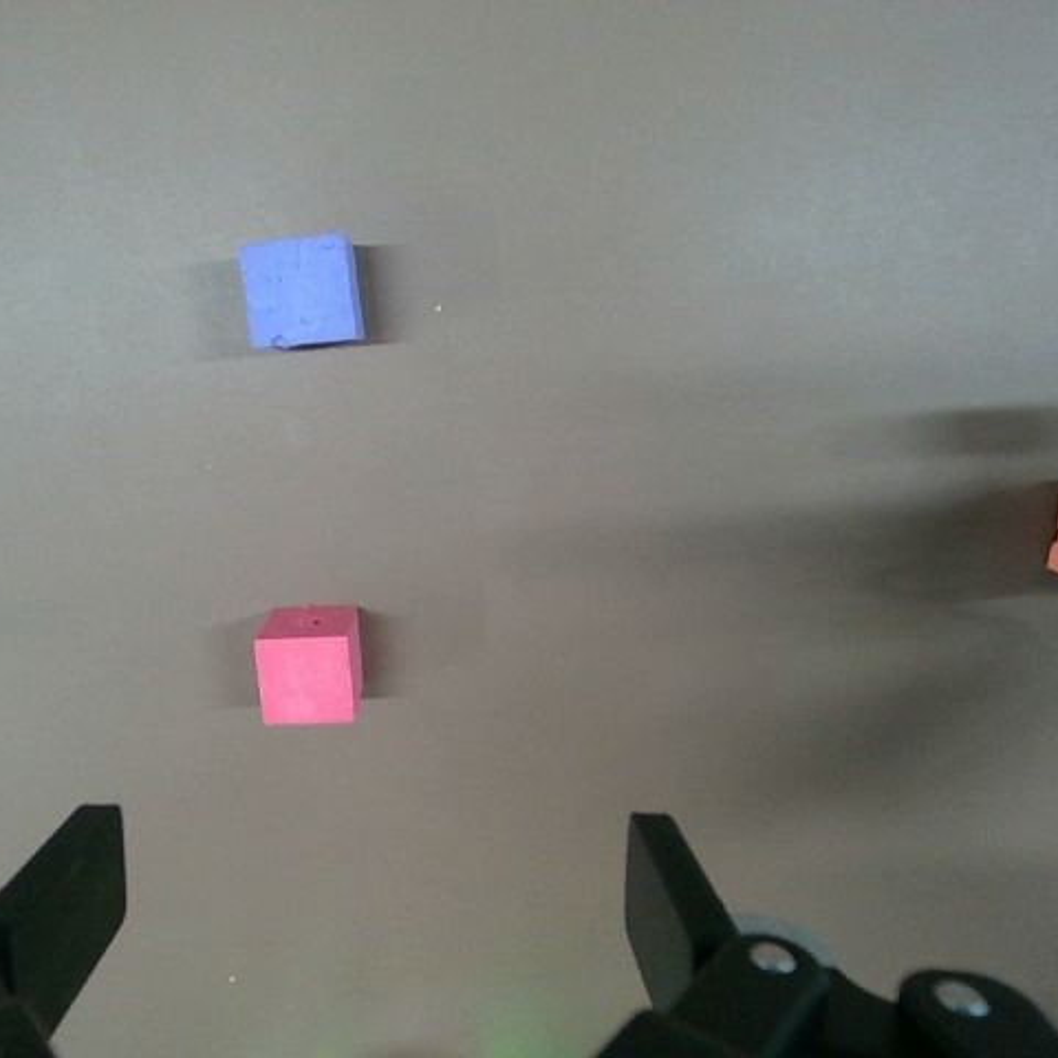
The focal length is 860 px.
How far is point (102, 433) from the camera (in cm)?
56.6
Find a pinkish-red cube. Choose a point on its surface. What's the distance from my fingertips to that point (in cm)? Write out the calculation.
Where the fingertips would meet: at (376, 861), depth: about 16.4 cm
Pinkish-red cube: at (309, 668), depth: about 54.5 cm
Forward = object depth - fingertip depth = 54.5 - 16.4 = 38.1 cm
Right of the fingertips: about -6.6 cm
Down from the fingertips: about 2.1 cm
Straight-line distance = sqrt(forward^2 + right^2 + down^2) = sqrt(38.1^2 + (-6.6)^2 + 2.1^2) = 38.7 cm
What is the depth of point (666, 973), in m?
0.13
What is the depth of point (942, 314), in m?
0.54
